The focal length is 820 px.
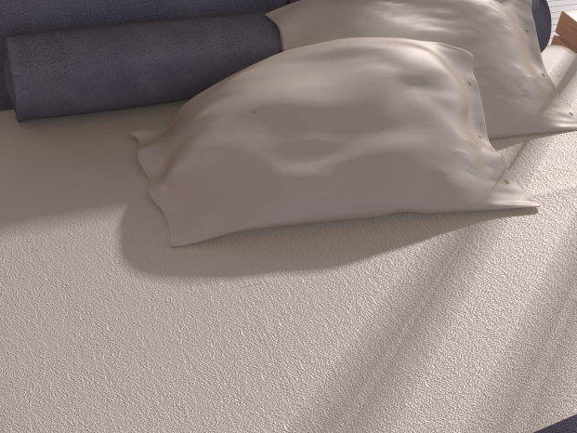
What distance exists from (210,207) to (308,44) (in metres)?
0.55

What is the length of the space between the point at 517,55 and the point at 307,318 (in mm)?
1010

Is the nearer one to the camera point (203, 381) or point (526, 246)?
point (203, 381)

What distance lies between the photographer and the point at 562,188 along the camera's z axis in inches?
74.9

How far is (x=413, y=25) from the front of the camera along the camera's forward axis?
2014mm

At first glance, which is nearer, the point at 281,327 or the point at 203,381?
the point at 203,381

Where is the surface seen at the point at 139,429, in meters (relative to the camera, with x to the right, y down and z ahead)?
(-0.23, 0.33, 1.32)

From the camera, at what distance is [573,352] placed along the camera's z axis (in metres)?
1.52

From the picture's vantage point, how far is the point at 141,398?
137 cm

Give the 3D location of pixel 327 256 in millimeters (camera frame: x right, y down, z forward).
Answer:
(79, 81, 1655)

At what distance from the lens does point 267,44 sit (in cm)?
198

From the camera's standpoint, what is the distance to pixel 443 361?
1.48m

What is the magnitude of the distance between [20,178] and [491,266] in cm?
99

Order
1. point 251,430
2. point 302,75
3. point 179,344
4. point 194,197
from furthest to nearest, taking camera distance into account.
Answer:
1. point 302,75
2. point 194,197
3. point 179,344
4. point 251,430

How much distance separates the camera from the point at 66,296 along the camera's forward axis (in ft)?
4.97

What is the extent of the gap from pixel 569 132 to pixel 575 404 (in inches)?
34.6

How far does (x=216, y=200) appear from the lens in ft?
5.49

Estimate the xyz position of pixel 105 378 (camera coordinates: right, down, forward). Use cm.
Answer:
(-30, 27, 139)

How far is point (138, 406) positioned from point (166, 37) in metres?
0.90

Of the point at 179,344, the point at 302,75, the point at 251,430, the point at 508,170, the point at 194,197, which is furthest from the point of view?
the point at 508,170

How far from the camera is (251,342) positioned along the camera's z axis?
1.47m

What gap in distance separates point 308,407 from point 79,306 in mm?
452

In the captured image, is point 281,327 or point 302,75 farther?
point 302,75
